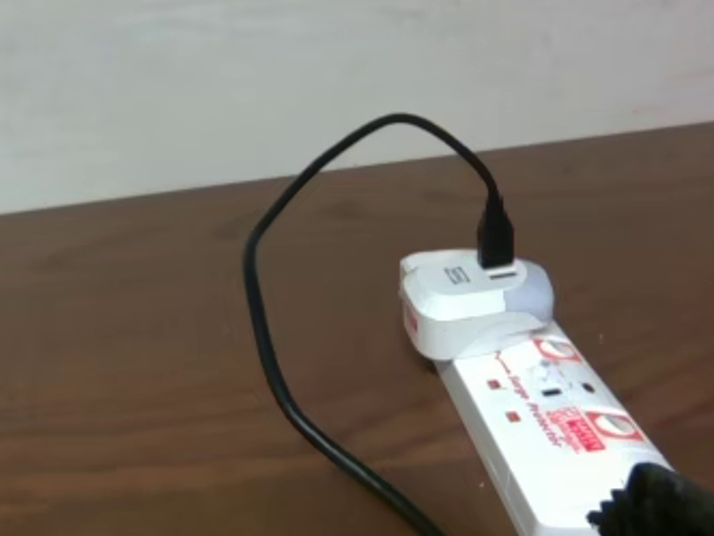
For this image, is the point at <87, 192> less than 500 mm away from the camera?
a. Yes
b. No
b.
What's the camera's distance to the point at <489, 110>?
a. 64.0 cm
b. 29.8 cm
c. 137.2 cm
a.
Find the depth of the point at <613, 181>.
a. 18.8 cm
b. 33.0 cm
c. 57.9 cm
c.
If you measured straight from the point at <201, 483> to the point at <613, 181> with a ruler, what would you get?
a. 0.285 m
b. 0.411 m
b.
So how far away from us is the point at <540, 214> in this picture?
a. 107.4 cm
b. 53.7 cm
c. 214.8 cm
b.
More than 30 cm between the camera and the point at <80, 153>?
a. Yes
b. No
a.
